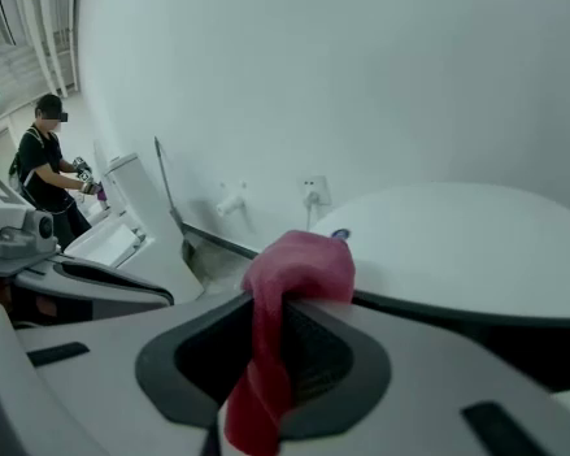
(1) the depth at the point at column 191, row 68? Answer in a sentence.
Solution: The point at column 191, row 68 is at a depth of 17.7 inches.
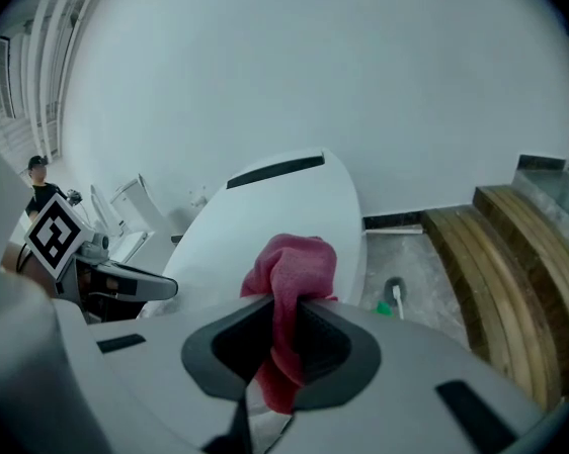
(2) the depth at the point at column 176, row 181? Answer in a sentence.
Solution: The point at column 176, row 181 is at a depth of 35.0 inches.
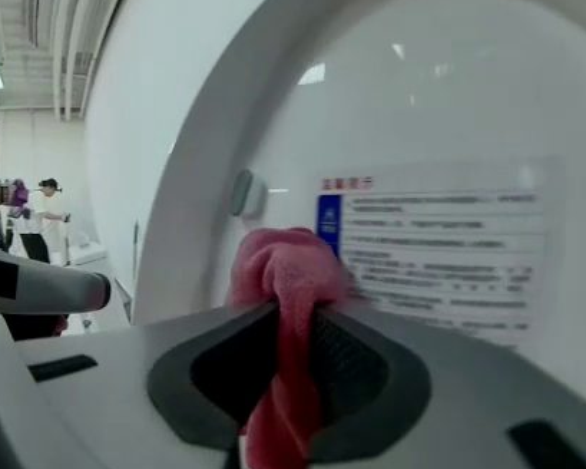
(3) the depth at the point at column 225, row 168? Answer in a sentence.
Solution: The point at column 225, row 168 is at a depth of 6.8 inches.
